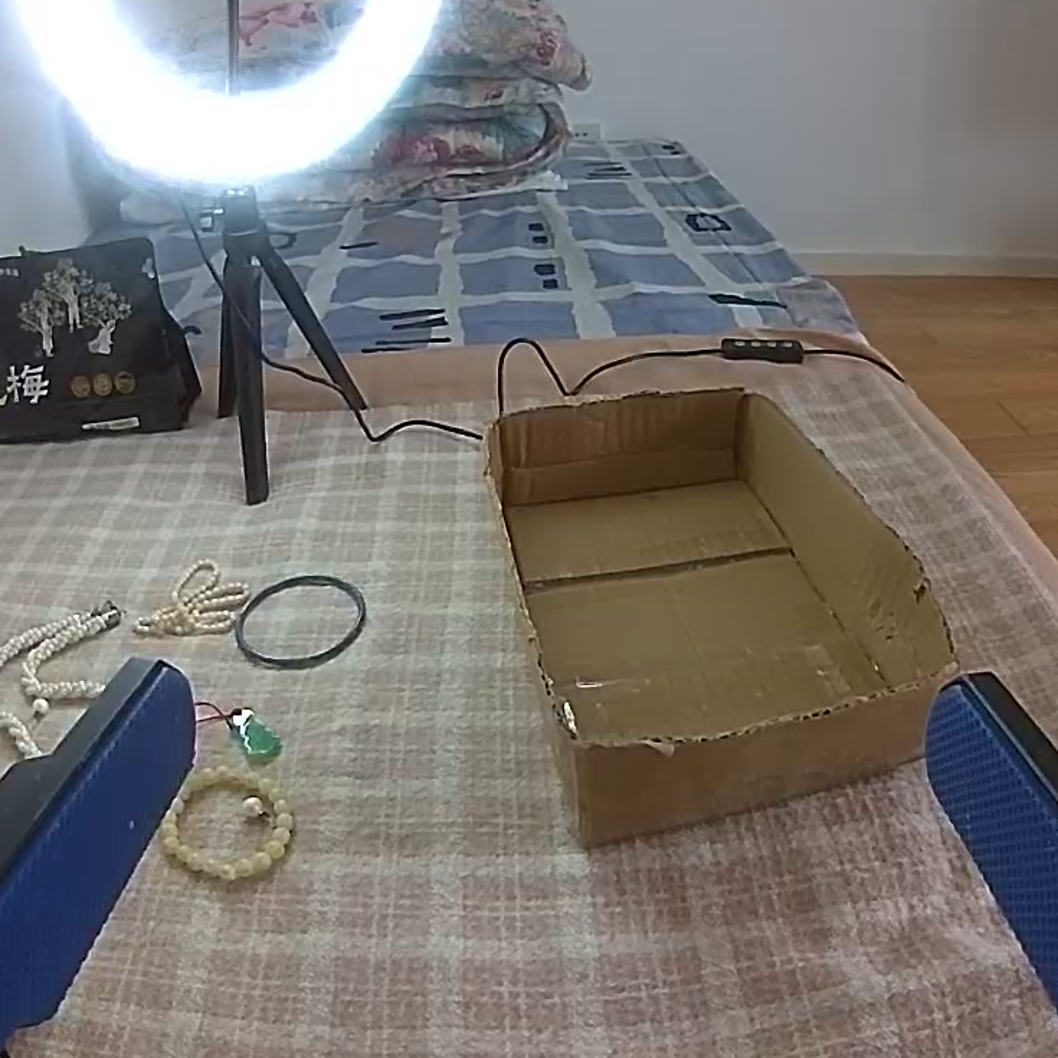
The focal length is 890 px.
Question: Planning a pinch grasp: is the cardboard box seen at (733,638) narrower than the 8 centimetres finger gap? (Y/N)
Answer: N

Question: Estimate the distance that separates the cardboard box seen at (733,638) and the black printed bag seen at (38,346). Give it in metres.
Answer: 0.544

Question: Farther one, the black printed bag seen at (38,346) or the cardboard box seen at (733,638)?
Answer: black printed bag

